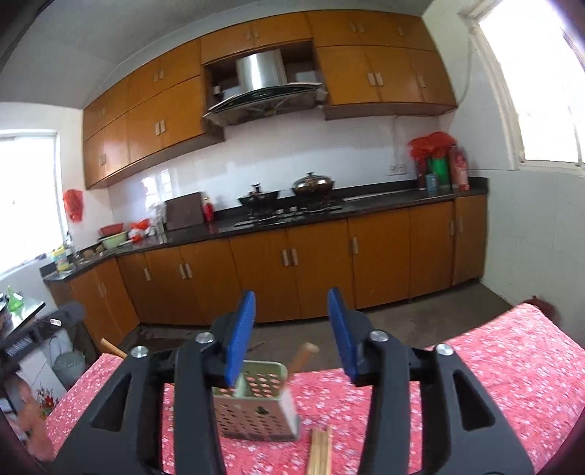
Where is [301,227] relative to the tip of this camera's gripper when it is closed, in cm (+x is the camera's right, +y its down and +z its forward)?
(5.2, -10.0, 124.1)

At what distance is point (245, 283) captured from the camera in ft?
4.877

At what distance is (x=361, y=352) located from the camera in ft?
0.235

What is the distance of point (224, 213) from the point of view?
194.1cm

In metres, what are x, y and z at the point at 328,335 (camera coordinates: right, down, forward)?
(0.236, 0.649, 1.375)

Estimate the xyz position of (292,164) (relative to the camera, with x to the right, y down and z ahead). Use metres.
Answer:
(0.003, -0.615, 1.837)

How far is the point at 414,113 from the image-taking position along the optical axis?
1583 mm

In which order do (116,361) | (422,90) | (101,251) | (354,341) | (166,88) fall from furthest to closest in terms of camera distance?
(101,251) > (166,88) > (422,90) > (116,361) > (354,341)

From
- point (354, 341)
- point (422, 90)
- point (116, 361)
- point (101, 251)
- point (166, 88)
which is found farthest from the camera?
point (101, 251)

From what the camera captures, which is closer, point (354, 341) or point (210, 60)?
point (354, 341)

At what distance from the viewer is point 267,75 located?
1.370 metres

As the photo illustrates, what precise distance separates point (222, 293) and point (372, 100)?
176.4cm

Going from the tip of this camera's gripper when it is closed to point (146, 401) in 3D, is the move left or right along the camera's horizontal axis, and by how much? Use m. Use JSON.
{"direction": "left", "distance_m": 0.047}

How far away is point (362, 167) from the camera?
1.802 m

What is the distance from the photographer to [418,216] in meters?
1.302

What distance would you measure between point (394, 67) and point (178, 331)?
9.116 feet

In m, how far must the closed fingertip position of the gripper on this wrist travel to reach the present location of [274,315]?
1.509

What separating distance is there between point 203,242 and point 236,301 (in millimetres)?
478

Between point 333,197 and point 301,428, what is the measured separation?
1.775 metres

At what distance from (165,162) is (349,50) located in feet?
6.367

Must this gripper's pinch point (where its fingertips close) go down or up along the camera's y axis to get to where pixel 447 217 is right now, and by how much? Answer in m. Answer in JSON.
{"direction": "up", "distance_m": 0.176}

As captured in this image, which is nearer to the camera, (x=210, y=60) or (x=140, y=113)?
(x=210, y=60)

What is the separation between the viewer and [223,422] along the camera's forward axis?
0.238 metres

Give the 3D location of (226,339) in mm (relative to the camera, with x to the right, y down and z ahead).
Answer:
(-25, 40, 79)

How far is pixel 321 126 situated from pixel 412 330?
67.36 inches

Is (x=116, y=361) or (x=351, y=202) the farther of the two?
(x=351, y=202)

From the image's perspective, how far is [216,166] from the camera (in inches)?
73.98
